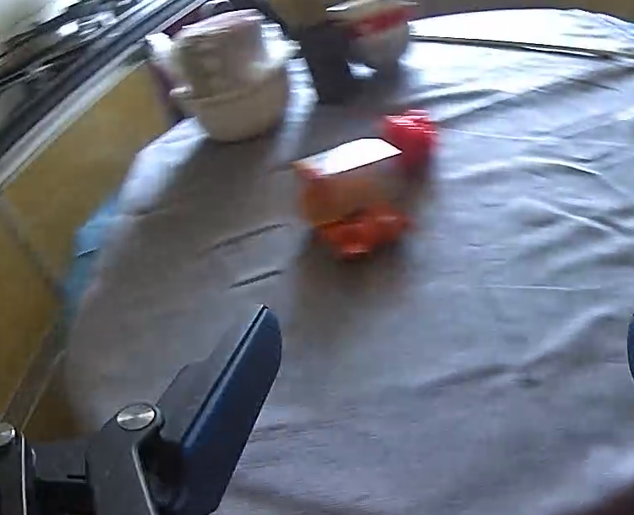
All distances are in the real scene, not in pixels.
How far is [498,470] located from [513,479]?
0.011 m

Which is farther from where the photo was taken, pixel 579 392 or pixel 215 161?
pixel 215 161

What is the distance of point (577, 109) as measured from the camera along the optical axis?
50.8cm

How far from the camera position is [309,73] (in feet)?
2.280

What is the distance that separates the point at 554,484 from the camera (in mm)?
254

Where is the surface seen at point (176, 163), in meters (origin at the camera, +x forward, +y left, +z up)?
(0.717, 0.204, 0.125)

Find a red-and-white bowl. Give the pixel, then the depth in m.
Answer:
(376, 28), 0.668 m

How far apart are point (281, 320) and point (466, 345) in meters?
0.155

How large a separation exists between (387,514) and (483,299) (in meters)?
0.175

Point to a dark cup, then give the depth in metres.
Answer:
(327,66), 0.685 metres

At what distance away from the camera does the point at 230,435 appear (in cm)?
9.7

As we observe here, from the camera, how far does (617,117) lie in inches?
18.67

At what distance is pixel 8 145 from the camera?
0.625m

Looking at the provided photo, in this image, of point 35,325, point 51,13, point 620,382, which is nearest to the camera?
point 620,382

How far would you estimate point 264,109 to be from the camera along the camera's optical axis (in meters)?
0.675

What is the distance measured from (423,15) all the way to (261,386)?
5.692ft

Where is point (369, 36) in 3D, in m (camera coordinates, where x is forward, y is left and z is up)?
(0.674, -0.065, 0.304)

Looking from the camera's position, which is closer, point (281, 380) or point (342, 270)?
point (281, 380)

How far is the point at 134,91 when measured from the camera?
0.876 metres
